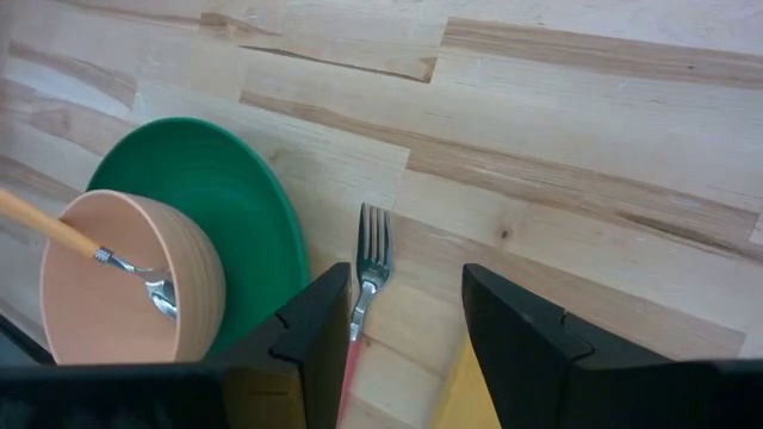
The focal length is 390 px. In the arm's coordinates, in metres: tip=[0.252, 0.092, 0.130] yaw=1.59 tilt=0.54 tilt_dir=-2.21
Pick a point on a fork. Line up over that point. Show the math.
Fork: pixel (368, 268)
Where the gripper would land: (497, 237)
Gap right in the image ≈ -0.085 m
Gap up in the image ≈ -0.025 m
Image right, in the arm's axes = (cos(yaw), sin(yaw)) = (cos(1.59), sin(1.59)) = (-0.019, 1.000)
Image up, in the arm's axes = (-sin(yaw), cos(yaw)) = (-1.000, -0.019)
Move = gap right · image right + gap up · image up = -0.085 · (-0.019, 1.000) + (-0.025) · (-1.000, -0.019) = (0.027, -0.085) m
Target = tip + move = (0.252, 0.092) + (0.027, -0.085) = (0.279, 0.007) m
Distance to move = √(0.027² + (-0.085)²) = 0.089 m
Lined up before the move (within 0.02 m)? 0.089 ≥ 0.02, so no
